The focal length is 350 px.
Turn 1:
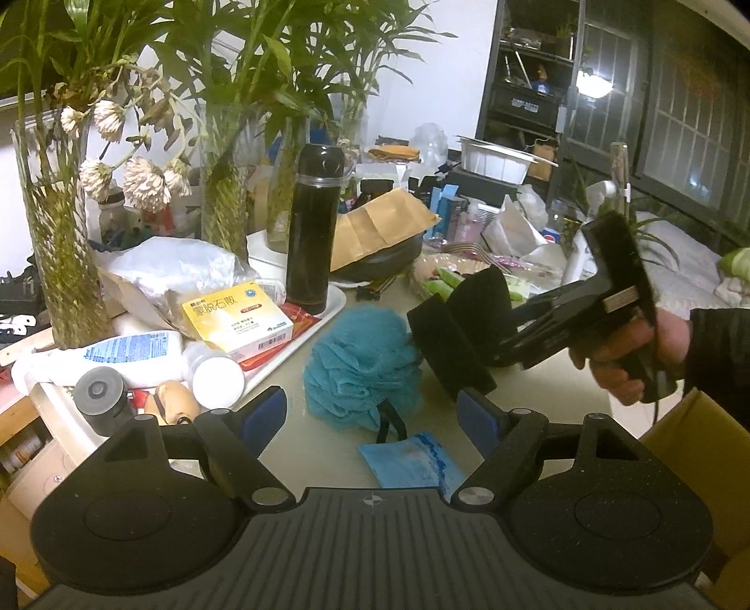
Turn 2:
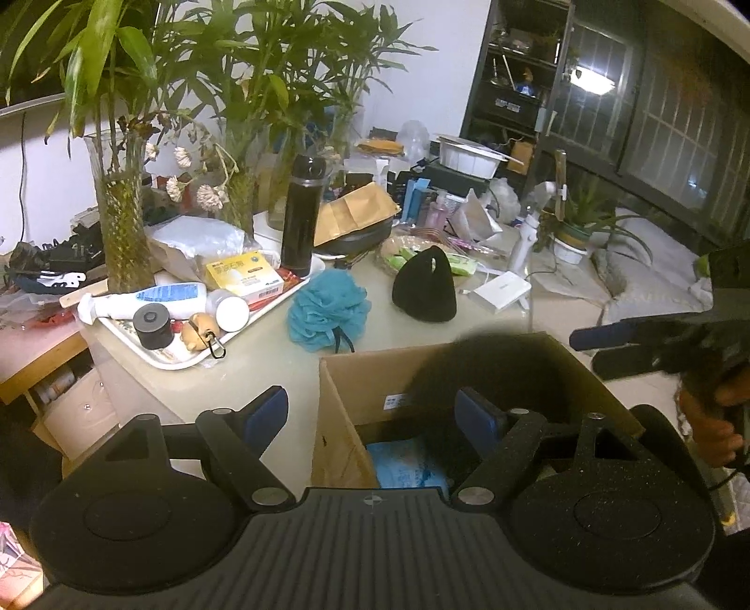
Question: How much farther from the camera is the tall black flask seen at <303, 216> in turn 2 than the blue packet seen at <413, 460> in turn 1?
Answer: 32.5 centimetres

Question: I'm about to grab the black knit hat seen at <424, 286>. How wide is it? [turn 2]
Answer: 12.9 centimetres

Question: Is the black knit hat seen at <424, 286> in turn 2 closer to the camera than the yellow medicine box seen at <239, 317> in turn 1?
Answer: no

